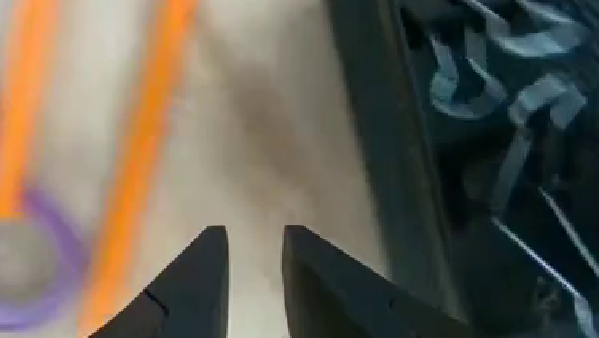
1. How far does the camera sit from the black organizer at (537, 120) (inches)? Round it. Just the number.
6
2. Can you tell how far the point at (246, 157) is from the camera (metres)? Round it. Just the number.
0.13
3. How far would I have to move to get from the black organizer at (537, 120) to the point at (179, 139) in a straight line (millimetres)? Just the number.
92
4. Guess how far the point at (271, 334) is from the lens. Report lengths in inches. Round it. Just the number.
6
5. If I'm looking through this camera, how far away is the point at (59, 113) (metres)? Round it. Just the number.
0.12
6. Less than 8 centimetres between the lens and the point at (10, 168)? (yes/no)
no
